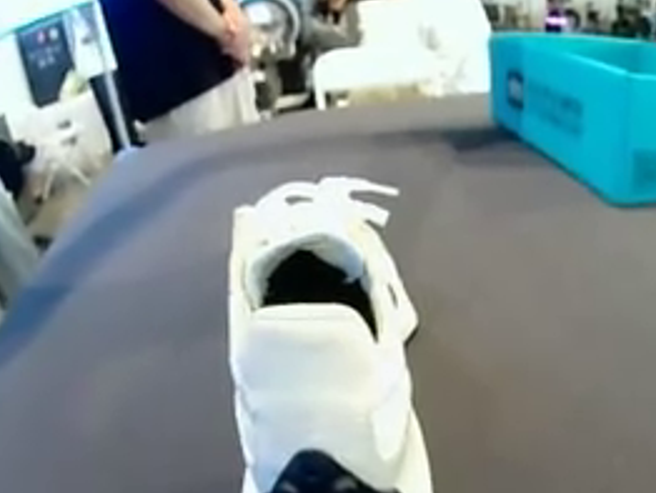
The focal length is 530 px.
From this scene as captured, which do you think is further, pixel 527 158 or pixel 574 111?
pixel 527 158

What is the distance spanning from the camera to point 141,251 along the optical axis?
1.781 feet

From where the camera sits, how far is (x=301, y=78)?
3715 mm

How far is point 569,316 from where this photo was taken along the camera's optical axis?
0.339m

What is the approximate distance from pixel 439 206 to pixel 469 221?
4.7cm

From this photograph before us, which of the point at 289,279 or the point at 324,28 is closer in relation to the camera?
the point at 289,279

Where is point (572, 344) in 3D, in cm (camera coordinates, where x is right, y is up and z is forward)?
(15.9, -5.8, 31.4)

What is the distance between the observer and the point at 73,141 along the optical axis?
4.033 meters

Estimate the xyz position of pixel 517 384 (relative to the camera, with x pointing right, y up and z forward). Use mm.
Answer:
(112, -78, 289)

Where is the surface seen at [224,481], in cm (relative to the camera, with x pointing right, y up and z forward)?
(-5.7, -12.3, 25.6)

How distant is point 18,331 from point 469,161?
1.771 feet

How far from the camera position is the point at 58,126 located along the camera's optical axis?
4067 mm

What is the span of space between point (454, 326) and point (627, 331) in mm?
123

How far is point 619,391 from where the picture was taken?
0.269 metres

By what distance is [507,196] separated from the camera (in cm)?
53.2

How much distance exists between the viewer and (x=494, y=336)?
0.332m

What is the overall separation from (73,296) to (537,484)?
1.465 feet

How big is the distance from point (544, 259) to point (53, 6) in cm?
211.6

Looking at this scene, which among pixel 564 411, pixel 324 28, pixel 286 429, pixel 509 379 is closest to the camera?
pixel 286 429

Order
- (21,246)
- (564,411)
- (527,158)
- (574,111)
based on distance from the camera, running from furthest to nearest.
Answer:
1. (21,246)
2. (527,158)
3. (574,111)
4. (564,411)

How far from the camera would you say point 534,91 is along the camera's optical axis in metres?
0.626

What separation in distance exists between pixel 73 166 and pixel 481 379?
431.0 cm

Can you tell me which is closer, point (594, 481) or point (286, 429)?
point (286, 429)
